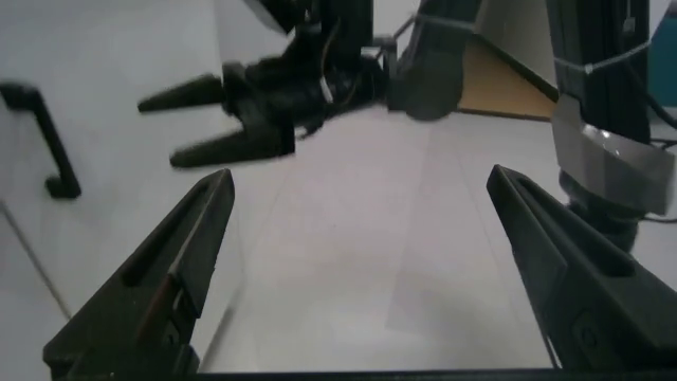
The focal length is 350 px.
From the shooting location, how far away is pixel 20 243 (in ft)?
0.96

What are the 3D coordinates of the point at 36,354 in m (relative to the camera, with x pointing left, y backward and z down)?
(0.283, -0.325, 0.148)

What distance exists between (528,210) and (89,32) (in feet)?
1.36

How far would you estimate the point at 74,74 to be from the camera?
1.062 ft

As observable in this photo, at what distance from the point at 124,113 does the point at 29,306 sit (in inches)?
8.63

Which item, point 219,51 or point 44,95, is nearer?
point 44,95

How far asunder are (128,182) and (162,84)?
14.4cm

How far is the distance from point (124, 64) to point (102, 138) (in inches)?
3.56

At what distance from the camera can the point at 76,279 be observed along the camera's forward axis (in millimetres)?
361

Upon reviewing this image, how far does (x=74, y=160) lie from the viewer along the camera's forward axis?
0.34m

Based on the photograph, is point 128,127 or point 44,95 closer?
point 44,95

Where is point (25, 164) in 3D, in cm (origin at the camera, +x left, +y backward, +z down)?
(26.1, -28.7, -2.8)

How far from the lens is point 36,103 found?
264 millimetres

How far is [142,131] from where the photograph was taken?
1.444ft

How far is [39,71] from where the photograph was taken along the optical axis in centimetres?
28.8

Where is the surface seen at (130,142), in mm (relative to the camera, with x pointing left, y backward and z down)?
(251, -419, -68)

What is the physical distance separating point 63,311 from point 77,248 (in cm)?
6.5

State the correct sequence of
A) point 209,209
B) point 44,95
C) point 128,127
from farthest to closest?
point 128,127
point 44,95
point 209,209

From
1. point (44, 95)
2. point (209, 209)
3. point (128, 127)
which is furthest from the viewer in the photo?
point (128, 127)

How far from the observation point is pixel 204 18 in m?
0.52

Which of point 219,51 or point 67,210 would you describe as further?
point 219,51

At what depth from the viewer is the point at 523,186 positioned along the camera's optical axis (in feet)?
0.33

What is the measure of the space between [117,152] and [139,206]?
0.281 feet
